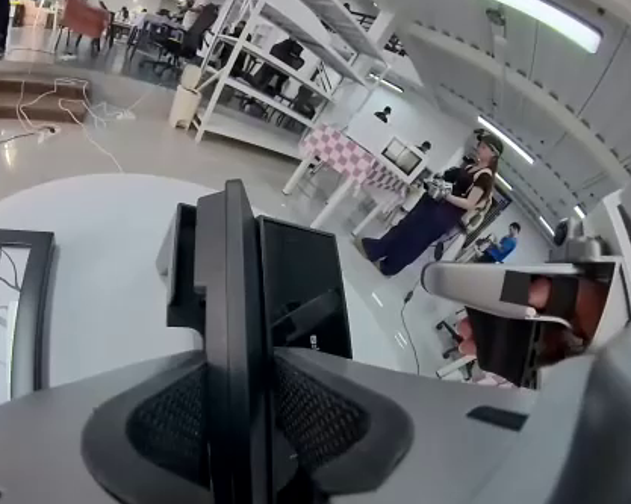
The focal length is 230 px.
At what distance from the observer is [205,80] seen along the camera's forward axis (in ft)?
5.727

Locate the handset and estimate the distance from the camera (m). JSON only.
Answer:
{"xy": [229, 291], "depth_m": 0.083}

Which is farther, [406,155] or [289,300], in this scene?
[406,155]

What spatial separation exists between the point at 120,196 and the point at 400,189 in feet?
7.544

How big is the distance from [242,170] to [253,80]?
1.480 m

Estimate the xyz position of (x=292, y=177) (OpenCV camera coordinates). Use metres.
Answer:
(-0.187, -0.677, 2.032)

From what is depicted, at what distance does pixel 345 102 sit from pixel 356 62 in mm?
600

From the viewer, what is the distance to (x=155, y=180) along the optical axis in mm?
228

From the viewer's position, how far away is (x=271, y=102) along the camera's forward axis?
2.034m

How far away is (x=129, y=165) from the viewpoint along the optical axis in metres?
1.021

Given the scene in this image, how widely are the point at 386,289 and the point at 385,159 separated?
1.172 metres

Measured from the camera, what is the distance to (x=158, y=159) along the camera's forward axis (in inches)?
48.77

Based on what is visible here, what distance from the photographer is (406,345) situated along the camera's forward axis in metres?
1.830

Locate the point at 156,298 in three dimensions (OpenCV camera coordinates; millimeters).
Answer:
(-126, 41, 153)

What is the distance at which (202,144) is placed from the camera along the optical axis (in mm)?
1801

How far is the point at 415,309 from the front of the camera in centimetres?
236.0

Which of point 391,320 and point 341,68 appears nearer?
point 391,320

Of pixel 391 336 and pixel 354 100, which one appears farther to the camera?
pixel 354 100
